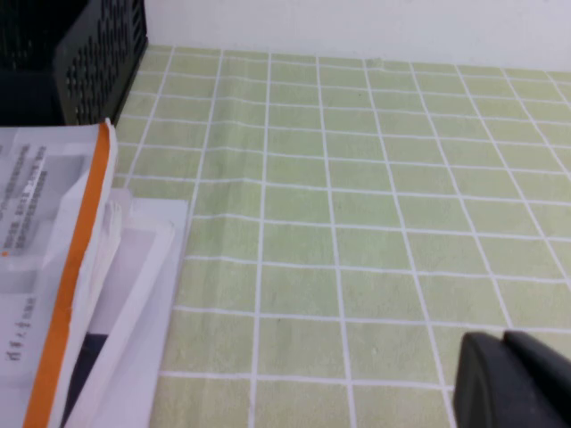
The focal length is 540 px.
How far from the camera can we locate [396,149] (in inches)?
18.05

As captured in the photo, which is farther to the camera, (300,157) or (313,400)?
(300,157)

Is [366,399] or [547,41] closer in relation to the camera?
[366,399]

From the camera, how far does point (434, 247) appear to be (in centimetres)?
37.6

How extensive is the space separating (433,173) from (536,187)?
3.28 inches

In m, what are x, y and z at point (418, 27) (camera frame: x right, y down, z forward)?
(0.143, -0.197, 0.553)

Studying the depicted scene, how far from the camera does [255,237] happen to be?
1.192 ft

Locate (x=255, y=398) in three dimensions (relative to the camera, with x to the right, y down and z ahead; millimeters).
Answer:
(-12, 92, 279)

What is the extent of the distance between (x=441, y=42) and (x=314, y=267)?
1.110 feet

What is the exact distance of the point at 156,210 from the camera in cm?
35.9

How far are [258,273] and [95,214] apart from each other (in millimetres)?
124

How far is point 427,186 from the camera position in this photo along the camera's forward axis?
426 millimetres

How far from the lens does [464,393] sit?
10.8cm

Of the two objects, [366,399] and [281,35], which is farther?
[281,35]

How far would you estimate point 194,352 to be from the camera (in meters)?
0.29

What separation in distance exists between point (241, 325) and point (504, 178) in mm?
262

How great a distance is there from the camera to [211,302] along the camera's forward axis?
1.044 feet

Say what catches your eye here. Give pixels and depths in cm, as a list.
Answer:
- holder (80, 53): 32.7 cm
